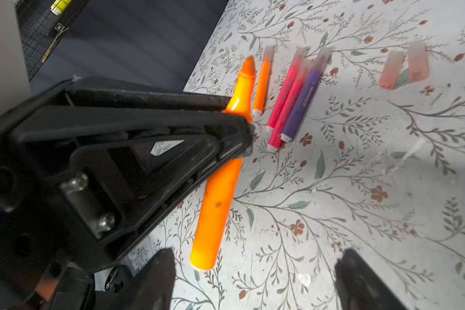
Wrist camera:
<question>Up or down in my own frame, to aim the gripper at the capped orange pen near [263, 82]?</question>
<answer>Down.</answer>
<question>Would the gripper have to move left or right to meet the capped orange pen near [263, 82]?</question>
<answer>Right.</answer>
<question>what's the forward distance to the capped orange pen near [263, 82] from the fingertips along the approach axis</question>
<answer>33.1cm.</answer>
